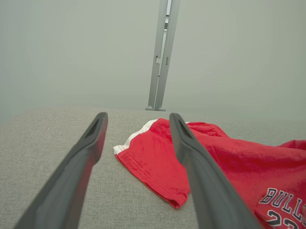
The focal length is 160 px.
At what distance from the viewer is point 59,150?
0.966 feet

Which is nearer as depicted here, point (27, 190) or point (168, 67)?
point (27, 190)

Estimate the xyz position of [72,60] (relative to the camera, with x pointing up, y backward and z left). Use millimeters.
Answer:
(255, -685, 379)

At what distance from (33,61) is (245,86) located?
1.062 meters

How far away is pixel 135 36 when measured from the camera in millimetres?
677

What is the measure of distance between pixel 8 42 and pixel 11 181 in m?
0.724

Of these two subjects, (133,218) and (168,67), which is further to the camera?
(168,67)

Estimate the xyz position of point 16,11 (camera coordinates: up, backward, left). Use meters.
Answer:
(0.442, -0.557, 0.574)

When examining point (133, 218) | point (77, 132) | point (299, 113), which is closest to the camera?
point (133, 218)

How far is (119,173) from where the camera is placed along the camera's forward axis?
0.270 m

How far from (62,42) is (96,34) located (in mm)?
160

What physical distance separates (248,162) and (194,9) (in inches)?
25.57

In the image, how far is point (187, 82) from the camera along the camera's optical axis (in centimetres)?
80.4

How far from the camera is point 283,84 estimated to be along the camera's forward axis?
87.2cm

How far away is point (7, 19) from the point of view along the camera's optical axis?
563 mm

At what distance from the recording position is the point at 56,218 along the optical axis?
48mm

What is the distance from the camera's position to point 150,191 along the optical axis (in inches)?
9.94

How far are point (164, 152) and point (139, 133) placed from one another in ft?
0.212

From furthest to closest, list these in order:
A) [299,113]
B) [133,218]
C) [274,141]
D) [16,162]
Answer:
1. [299,113]
2. [274,141]
3. [16,162]
4. [133,218]

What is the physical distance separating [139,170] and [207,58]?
2.195 feet

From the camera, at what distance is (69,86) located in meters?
0.740

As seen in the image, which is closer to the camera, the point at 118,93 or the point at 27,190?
the point at 27,190

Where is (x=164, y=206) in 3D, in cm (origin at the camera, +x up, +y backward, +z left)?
(-13.7, -23.6, -1.7)
